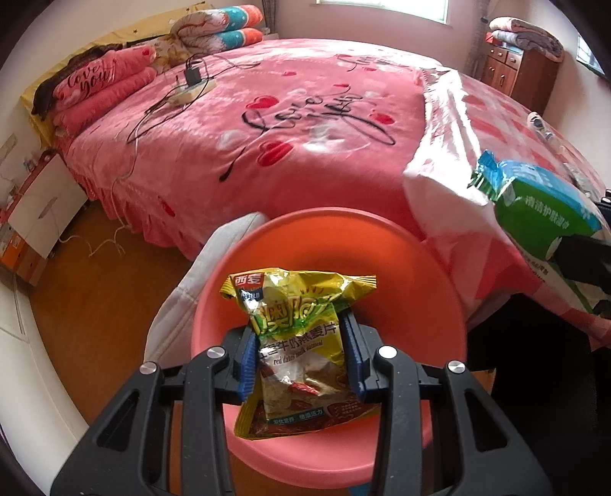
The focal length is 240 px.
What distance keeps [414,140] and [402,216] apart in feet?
0.602

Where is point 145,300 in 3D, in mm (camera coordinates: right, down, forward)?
(-543, 180, 668)

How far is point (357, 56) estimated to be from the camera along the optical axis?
732mm

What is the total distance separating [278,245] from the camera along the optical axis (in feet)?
0.707

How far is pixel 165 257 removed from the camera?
75.0 cm

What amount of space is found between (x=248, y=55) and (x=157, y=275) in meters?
1.122

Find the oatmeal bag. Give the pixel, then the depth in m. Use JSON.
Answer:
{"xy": [302, 343], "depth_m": 0.092}

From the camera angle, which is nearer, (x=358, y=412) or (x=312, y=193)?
(x=358, y=412)

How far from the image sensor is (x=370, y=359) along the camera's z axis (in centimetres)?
7.4

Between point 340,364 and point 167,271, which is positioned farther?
point 167,271

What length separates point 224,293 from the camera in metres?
0.110

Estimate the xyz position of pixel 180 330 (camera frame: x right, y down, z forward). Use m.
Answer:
(-0.114, 0.077, 0.190)

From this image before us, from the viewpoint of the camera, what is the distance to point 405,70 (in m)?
0.611

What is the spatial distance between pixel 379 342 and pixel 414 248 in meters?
0.130

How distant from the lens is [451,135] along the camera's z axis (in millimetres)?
213

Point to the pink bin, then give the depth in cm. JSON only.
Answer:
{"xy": [420, 305], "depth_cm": 20.3}

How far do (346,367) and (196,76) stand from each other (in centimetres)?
87.5

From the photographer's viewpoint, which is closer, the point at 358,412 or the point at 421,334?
the point at 358,412

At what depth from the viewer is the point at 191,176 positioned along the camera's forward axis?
35.5 centimetres
